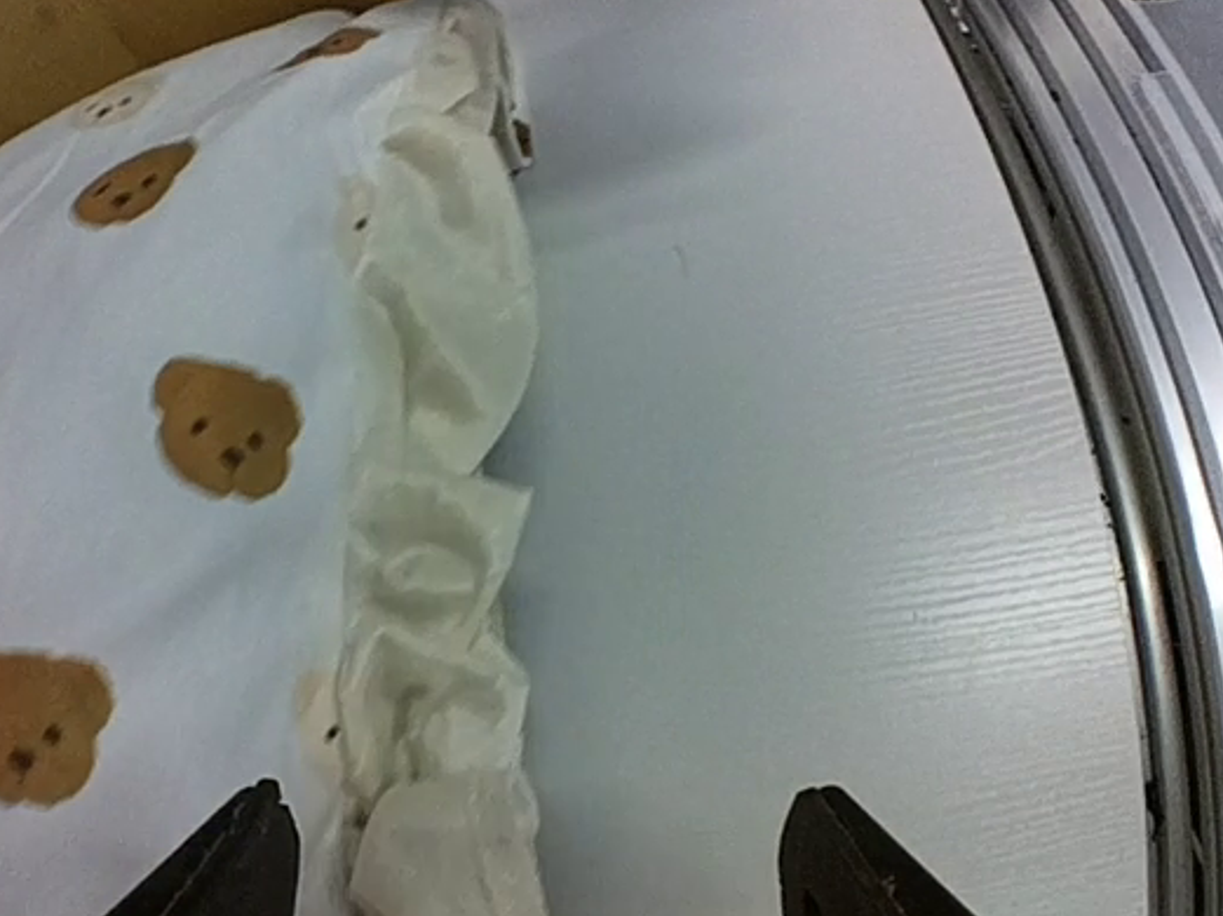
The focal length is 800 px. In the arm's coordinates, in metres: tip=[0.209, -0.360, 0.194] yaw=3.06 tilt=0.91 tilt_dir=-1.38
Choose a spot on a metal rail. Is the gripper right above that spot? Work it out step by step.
Metal rail: at (1132, 346)
Where the gripper would land: (724, 785)
Gap right in the picture: about 0.177 m
Gap up in the picture: about 0.140 m
Picture right, in the arm's axes = (cos(yaw), sin(yaw)) = (cos(3.06), sin(3.06)) = (-0.997, 0.082)
Picture up, in the arm's axes = (-sin(yaw), cos(yaw)) = (-0.082, -0.997)
Move = gap right * picture right + gap up * picture up = 0.177 * (-0.997, 0.082) + 0.140 * (-0.082, -0.997) = (-0.188, -0.125) m
Goal = tip + move = (0.209, -0.360) + (-0.188, -0.125) = (0.021, -0.485) m
Distance to move = sqrt((-0.188)^2 + (-0.125)^2) = 0.226 m
Lined up (within 0.02 m)? 0.226 >= 0.02, so no
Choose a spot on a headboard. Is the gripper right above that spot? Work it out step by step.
Headboard: at (55, 38)
Where the gripper would land: (724, 785)
Gap right in the picture: about -0.229 m
Gap up in the picture: about 0.277 m
Picture right, in the arm's axes = (cos(yaw), sin(yaw)) = (cos(3.06), sin(3.06)) = (-0.997, 0.082)
Picture up, in the arm's axes = (-sin(yaw), cos(yaw)) = (-0.082, -0.997)
Move = gap right * picture right + gap up * picture up = -0.229 * (-0.997, 0.082) + 0.277 * (-0.082, -0.997) = (0.206, -0.295) m
Goal = tip + move = (0.209, -0.360) + (0.206, -0.295) = (0.415, -0.655) m
Distance to move = sqrt(0.206^2 + (-0.295)^2) = 0.360 m
Lined up (within 0.02 m)? 0.360 >= 0.02, so no
